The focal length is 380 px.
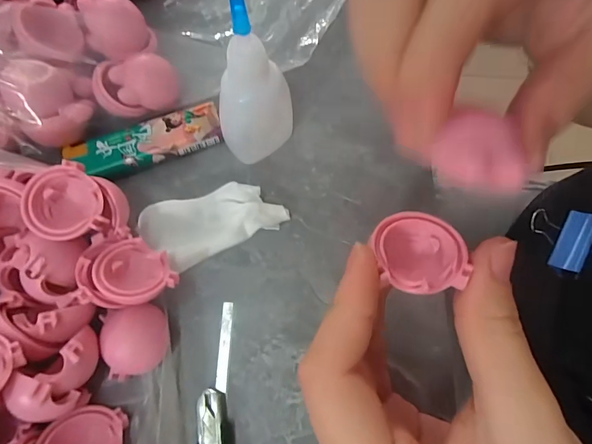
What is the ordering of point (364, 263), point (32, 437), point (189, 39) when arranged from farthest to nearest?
point (189, 39) > point (32, 437) > point (364, 263)

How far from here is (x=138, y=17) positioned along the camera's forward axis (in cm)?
19.7

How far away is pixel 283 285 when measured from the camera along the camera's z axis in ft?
0.582

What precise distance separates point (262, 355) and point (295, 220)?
0.065 m

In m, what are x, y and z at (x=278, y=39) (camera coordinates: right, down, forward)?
(-0.010, -0.106, 0.222)

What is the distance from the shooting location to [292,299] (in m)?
0.175

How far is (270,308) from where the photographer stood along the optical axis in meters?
0.173

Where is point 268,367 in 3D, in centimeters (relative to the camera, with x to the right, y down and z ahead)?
(-1.2, 6.3, 16.5)

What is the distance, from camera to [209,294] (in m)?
0.176

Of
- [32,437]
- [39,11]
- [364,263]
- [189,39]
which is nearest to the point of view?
[364,263]

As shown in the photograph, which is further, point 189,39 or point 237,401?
point 189,39

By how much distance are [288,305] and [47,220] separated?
4.21 inches

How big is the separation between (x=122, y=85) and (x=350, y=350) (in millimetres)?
169

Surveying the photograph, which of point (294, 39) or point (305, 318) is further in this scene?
point (294, 39)

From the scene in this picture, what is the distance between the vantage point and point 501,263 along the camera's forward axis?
114mm

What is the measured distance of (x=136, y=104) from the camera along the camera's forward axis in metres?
0.192

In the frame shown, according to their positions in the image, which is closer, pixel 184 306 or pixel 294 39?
pixel 184 306

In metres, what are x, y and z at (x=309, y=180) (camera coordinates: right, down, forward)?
(0.007, -0.021, 0.195)

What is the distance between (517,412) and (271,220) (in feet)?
0.387

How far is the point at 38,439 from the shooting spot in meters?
0.142

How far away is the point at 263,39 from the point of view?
0.732 ft

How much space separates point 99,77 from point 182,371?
0.142 metres

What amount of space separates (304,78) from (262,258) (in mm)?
107
